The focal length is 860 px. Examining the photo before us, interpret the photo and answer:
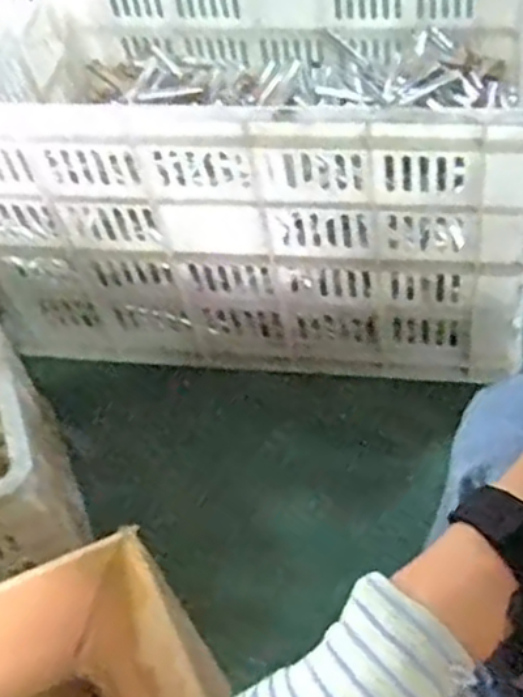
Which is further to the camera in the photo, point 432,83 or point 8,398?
point 432,83

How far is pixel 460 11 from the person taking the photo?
3.565 feet

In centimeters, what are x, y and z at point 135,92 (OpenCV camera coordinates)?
(-17.0, -35.0, 116.9)

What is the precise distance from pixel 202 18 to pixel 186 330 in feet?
1.516

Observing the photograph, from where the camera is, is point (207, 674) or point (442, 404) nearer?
point (207, 674)

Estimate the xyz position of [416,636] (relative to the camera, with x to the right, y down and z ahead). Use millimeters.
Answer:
(63, 115, 353)

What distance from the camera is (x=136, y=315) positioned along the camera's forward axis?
3.490ft

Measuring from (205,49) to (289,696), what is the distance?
41.03 inches

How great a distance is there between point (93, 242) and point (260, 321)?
0.213 m

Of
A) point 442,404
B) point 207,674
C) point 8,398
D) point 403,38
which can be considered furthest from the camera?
point 403,38

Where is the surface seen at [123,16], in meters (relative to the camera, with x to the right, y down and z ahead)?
(-0.194, -0.471, 1.209)

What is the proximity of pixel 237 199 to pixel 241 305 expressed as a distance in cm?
17.3

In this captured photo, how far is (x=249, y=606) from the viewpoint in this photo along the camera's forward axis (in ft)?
2.914

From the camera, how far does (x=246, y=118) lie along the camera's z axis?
2.496ft

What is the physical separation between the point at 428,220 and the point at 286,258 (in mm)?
160

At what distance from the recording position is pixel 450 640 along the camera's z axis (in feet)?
1.164

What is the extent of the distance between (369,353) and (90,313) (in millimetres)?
340

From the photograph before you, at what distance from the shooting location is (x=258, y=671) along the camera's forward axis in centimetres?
84.4

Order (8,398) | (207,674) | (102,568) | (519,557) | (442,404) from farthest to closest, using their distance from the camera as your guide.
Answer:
(442,404), (8,398), (102,568), (207,674), (519,557)

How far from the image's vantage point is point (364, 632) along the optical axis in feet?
1.201

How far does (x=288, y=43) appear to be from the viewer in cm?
117.7

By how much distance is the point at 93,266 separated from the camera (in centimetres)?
99.7

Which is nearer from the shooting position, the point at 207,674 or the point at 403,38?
the point at 207,674
